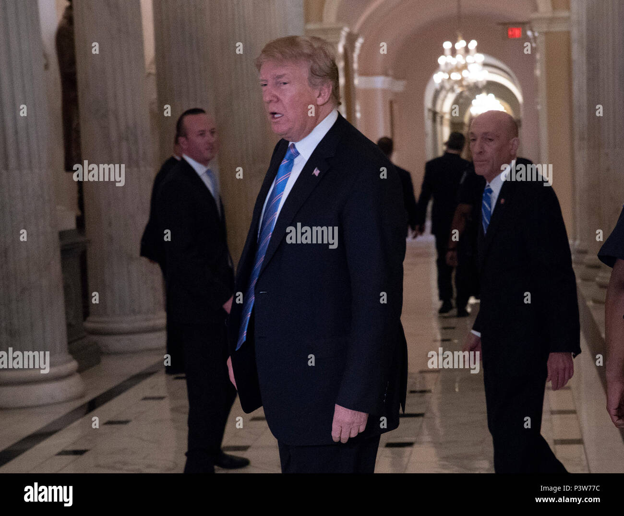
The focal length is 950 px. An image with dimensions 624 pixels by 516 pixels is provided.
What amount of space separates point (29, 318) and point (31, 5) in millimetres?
2200

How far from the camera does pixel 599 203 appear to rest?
32.1ft

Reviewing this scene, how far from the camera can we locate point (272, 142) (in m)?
11.7

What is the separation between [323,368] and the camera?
282cm

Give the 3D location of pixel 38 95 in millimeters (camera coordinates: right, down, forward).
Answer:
(-1940, -1151, 6727)

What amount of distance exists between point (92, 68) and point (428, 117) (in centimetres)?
2604

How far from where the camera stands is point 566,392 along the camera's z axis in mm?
6977

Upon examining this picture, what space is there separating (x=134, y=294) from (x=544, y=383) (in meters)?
5.81

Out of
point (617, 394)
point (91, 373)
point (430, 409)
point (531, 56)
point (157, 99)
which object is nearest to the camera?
point (617, 394)

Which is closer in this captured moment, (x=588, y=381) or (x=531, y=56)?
(x=588, y=381)

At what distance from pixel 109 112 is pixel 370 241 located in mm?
6475

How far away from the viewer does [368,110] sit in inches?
1089

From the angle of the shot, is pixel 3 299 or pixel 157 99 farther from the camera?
pixel 157 99

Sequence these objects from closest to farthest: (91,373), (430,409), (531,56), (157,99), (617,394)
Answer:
(617,394)
(430,409)
(91,373)
(157,99)
(531,56)

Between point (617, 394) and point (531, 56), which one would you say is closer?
point (617, 394)

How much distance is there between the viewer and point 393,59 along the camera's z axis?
29.7 m

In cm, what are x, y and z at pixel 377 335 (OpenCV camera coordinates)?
(19, 22, 270)

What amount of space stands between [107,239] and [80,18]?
80.8 inches

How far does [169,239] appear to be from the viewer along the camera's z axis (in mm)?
4629

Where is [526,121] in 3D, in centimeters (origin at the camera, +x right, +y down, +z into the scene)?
(614, -389, 2708)

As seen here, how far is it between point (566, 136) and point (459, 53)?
22.4ft

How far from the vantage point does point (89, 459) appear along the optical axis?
5.50m
